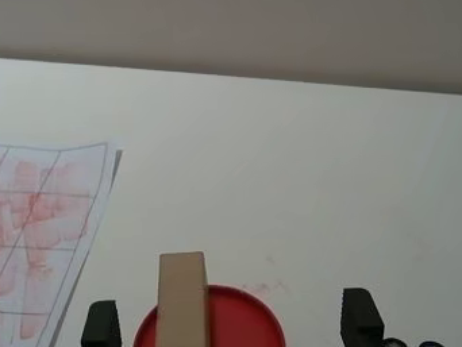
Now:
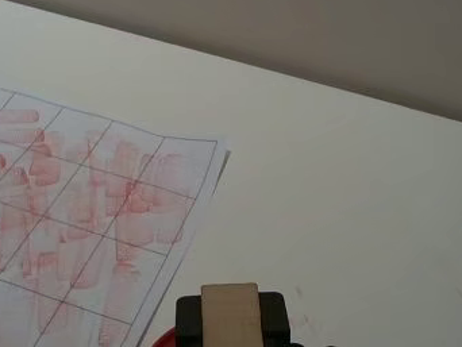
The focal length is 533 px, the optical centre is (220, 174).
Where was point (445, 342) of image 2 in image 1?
[409, 280]
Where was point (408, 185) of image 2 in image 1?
[353, 152]
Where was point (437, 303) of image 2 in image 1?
[396, 248]
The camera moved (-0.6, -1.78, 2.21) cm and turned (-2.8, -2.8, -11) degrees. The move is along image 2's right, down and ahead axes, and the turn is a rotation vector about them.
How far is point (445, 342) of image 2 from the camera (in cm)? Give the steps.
Match in image 1: (409, 280)
Lens distortion: small
With the camera's turn undone = (409, 280) rotated by (2.8, 2.8, 11) degrees = (415, 292)
Disparity in y = 292 - 342 = -50 px
Pixels from centre = 292 - 174 = 118 px
Depth = (focal length × move down - pixels from centre × move ahead) / disparity = (533 × (-1.78) - 118 × 2.21) / (-50) = (-948.74 - 260.78) / (-50) = -1209.52 / (-50) = 24.2 cm
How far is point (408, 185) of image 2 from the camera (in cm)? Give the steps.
Match in image 1: (353, 152)
Lens distortion: small
With the camera's turn undone = (353, 152) rotated by (2.8, 2.8, 11) degrees = (385, 154)
Disparity in y = 154 - 185 = -31 px
Pixels from centre = 154 - 174 = -20 px
Depth = (focal length × move down - pixels from centre × move ahead) / disparity = (533 × (-1.78) - (-20) × 2.21) / (-31) = (-948.74 - (-44.2)) / (-31) = -904.54 / (-31) = 29.2 cm
